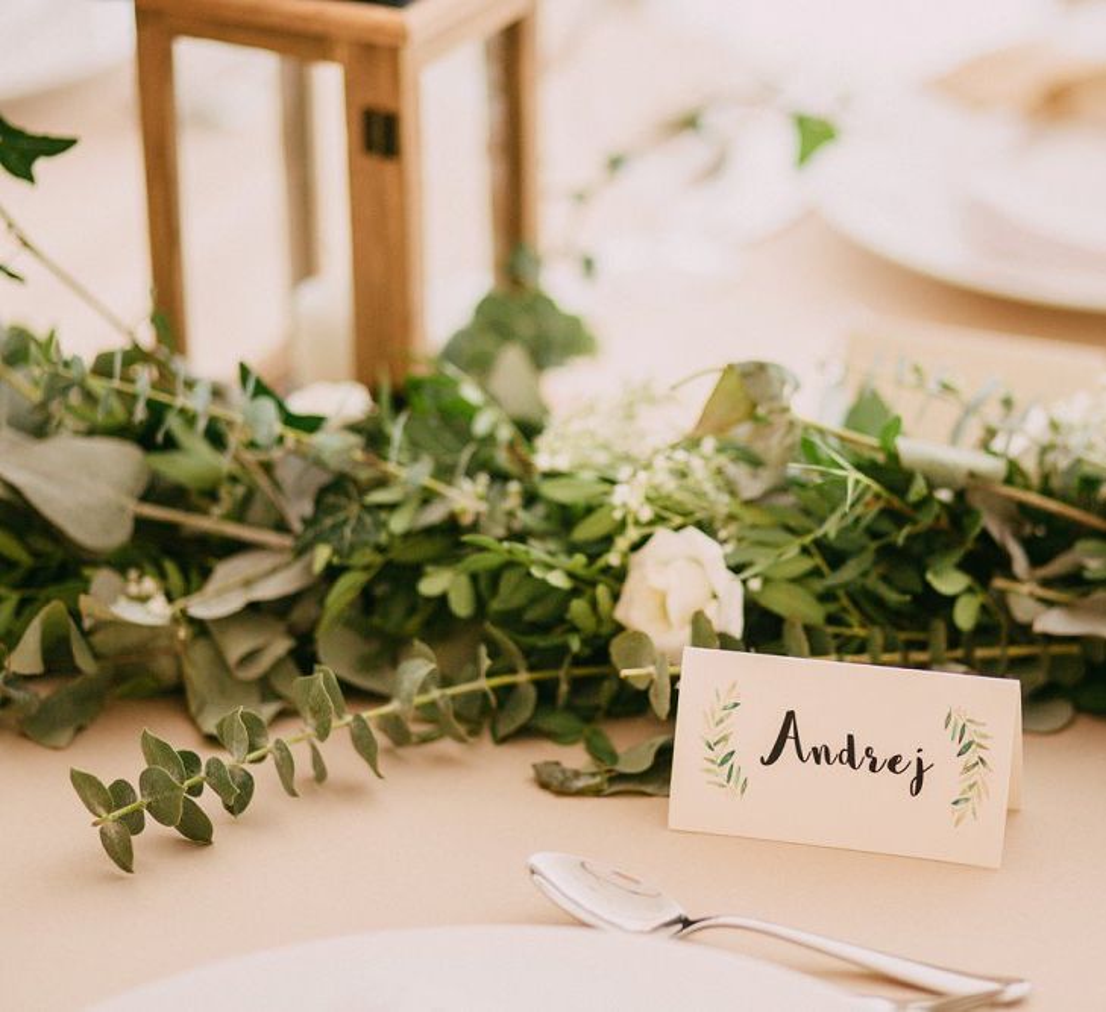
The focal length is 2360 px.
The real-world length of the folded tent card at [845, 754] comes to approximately nine centimetres.
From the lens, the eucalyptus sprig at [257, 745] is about sixty-two centimetres away.
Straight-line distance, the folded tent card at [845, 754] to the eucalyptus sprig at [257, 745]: fifteen centimetres.
